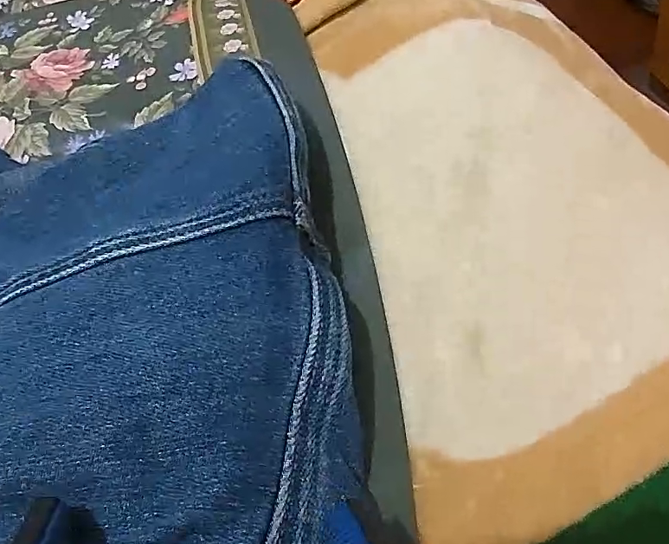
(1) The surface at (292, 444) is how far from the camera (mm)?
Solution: 122 millimeters
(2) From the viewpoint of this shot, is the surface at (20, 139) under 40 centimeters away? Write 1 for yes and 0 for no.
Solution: 1
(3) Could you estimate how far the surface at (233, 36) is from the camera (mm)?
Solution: 285 millimeters
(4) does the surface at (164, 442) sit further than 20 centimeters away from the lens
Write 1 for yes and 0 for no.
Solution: 0
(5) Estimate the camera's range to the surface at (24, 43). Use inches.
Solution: 12.8 inches
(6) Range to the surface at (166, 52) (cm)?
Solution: 29.6 centimeters
